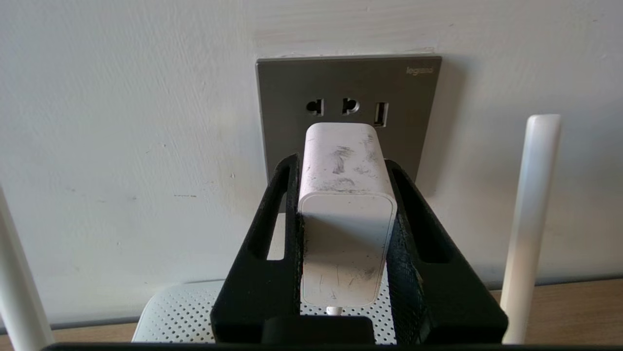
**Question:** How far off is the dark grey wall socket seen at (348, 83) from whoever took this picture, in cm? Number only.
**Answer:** 15.2

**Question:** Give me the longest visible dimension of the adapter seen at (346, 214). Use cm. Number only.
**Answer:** 6.9

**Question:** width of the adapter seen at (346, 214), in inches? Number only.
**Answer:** 1.1

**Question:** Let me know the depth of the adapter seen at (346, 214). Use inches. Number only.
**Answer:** 3.7

